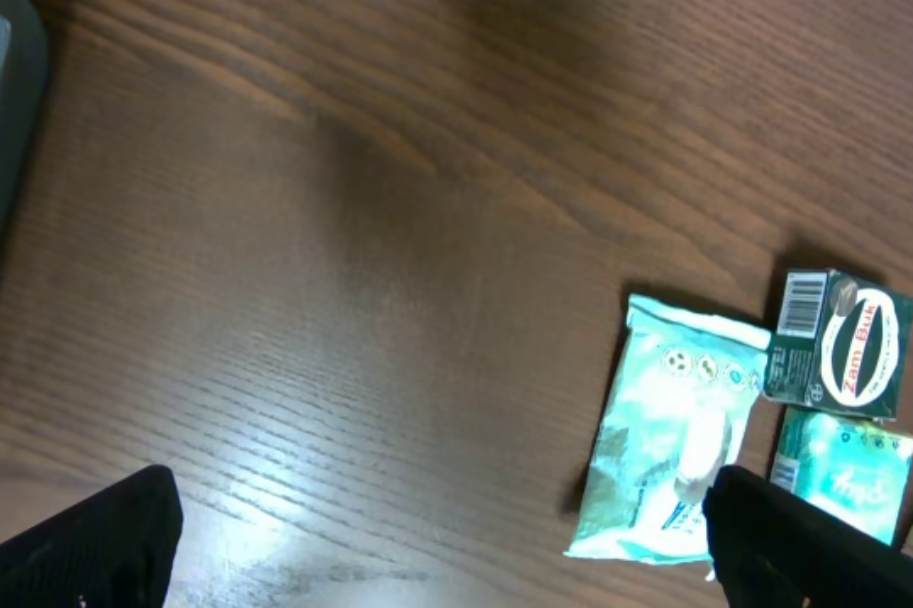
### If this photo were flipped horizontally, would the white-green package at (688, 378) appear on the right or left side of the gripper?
left

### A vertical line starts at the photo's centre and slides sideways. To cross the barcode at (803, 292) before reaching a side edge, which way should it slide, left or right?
right

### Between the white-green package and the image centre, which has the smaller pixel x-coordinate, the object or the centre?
the centre

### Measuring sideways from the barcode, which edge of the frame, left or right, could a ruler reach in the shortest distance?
right

